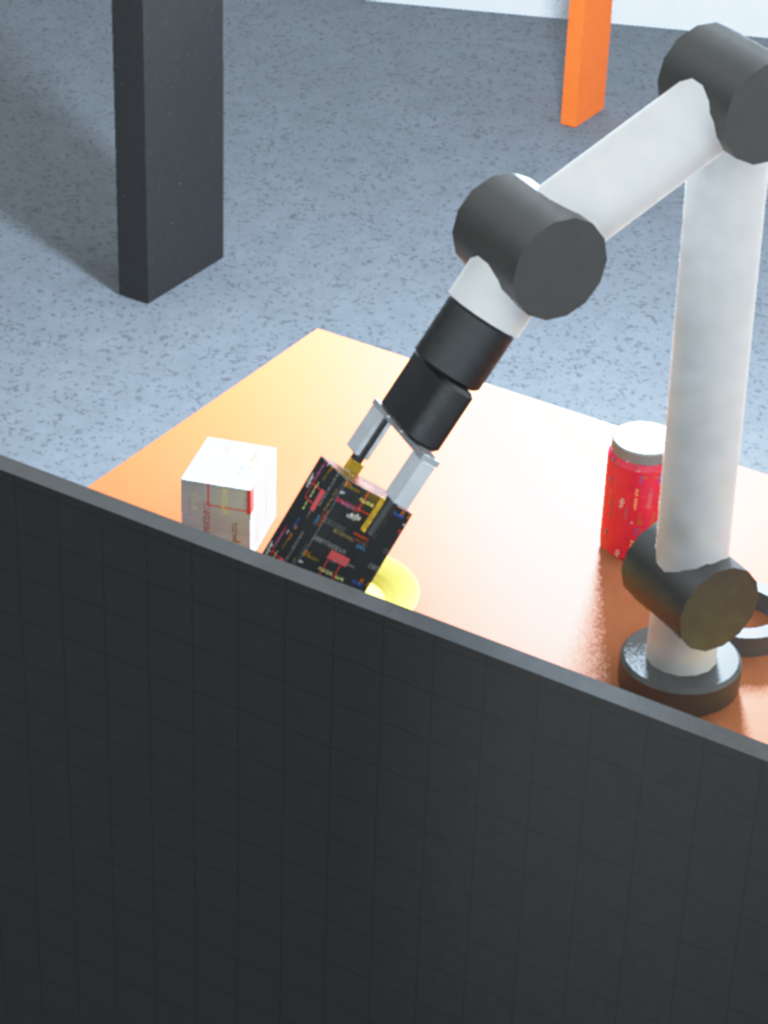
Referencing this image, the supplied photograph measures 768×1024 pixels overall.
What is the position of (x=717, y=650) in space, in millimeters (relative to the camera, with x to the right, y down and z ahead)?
(328, 136, 2456)

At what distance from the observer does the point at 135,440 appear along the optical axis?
4241mm

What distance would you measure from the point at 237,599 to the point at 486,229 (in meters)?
0.38

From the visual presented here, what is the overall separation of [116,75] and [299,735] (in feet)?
8.34

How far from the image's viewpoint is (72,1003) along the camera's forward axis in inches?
98.39

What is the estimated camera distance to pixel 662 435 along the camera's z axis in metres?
2.64

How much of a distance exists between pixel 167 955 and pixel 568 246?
0.80 meters

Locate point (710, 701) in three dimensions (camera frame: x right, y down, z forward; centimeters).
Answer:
(31.8, 18.5, 243.7)

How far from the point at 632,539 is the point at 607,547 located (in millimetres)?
36

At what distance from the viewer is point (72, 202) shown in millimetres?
5038

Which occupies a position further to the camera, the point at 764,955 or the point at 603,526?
the point at 603,526

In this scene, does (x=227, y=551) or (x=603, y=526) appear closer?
(x=227, y=551)

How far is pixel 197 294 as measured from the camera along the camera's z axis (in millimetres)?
4710

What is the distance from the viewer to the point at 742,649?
2532mm

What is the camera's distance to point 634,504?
2.64 metres

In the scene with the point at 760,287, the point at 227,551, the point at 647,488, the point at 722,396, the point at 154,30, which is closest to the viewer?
the point at 227,551

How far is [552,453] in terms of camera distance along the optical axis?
9.423ft

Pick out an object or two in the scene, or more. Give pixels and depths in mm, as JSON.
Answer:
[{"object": "box", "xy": [230, 491], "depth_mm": 2622}]
